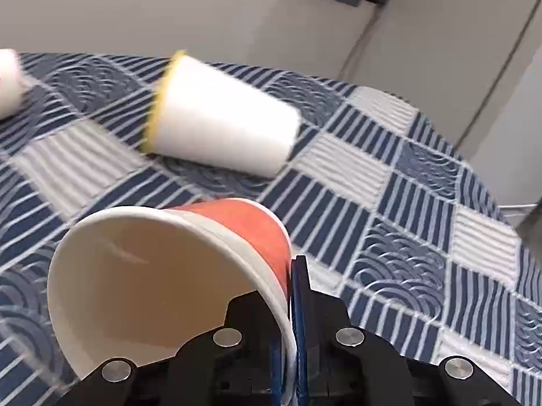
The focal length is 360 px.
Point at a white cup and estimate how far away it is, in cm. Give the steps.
Position in the image: (206, 116)
Edge pixels: (155, 99), (294, 139)
Apparent span = √((294 − 155)² + (139 − 99)²) = 145 px
Actual span ≈ 9.1 cm
Distance = focal length × actual span / apparent span = 360 × 9.1 / 145 = 22.6 cm
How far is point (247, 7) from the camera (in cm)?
80.9
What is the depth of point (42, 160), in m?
0.205
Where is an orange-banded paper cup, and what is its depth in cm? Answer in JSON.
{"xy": [138, 280], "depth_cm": 10.9}
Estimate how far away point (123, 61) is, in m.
0.317
